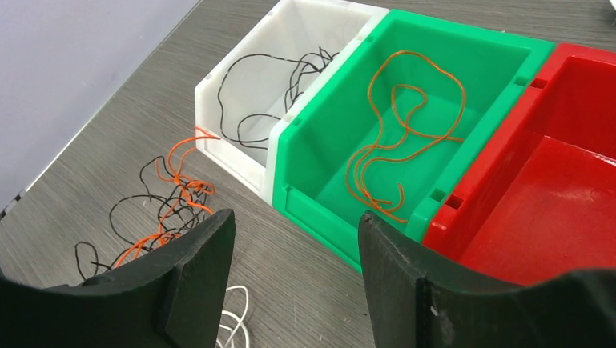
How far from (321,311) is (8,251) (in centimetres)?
42.9

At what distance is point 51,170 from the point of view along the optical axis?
0.49 m

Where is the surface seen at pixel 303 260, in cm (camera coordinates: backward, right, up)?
(-28.3, -0.3, -7.1)

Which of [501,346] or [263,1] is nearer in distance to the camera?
[501,346]

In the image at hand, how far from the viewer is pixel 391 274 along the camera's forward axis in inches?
3.76

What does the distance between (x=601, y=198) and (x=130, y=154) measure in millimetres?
470

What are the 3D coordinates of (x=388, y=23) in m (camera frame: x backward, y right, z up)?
(-0.271, 0.063, 0.117)

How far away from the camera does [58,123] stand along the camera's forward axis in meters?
0.56

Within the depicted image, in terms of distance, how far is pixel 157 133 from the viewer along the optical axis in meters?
0.44

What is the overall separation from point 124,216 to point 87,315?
381 millimetres

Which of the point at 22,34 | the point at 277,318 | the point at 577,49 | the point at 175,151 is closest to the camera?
the point at 577,49

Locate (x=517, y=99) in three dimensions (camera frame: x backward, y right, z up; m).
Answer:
(-0.201, 0.121, 0.043)

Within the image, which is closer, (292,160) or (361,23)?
(292,160)

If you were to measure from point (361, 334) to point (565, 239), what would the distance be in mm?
148

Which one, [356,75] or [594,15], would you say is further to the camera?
[594,15]

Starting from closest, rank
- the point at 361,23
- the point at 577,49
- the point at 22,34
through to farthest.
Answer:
the point at 577,49 → the point at 361,23 → the point at 22,34

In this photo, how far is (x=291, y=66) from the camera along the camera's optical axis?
1.198 ft

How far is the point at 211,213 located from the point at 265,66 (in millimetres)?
156

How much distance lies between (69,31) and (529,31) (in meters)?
0.62

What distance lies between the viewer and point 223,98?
0.33 meters

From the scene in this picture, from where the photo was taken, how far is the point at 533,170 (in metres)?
0.25

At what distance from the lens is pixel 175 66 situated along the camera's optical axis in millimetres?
504

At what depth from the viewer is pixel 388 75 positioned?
300 mm
